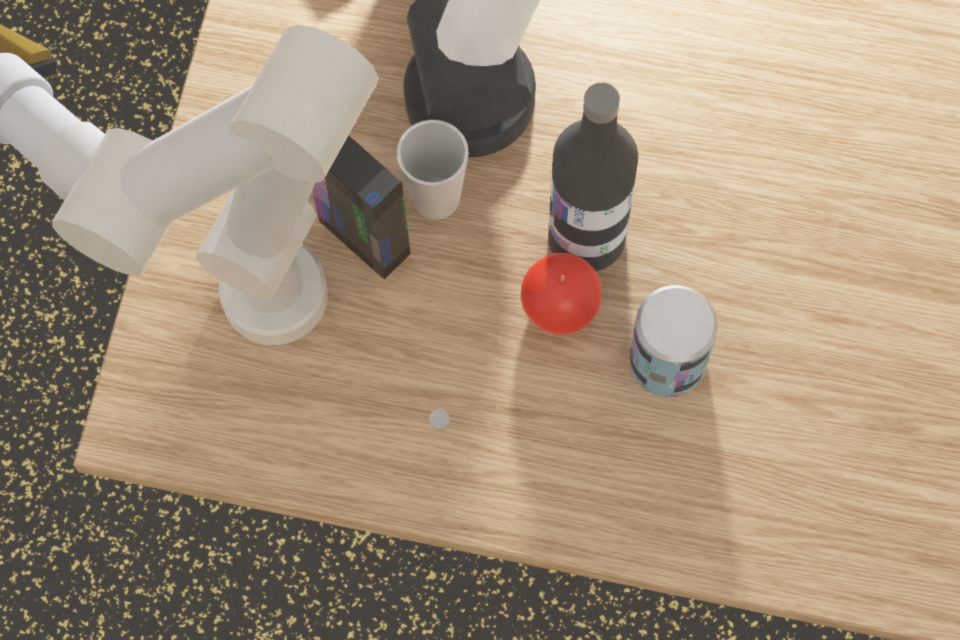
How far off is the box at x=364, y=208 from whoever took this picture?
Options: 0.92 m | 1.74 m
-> 1.74 m
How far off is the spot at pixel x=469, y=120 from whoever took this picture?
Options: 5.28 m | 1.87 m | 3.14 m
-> 1.87 m
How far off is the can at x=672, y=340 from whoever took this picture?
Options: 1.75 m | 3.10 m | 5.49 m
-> 1.75 m
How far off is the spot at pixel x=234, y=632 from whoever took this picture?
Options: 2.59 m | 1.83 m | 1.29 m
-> 2.59 m
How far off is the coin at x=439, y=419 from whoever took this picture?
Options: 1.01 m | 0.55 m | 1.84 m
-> 1.84 m
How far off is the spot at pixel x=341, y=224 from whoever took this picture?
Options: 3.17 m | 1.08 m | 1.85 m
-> 1.85 m
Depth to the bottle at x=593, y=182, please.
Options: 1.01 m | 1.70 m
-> 1.70 m
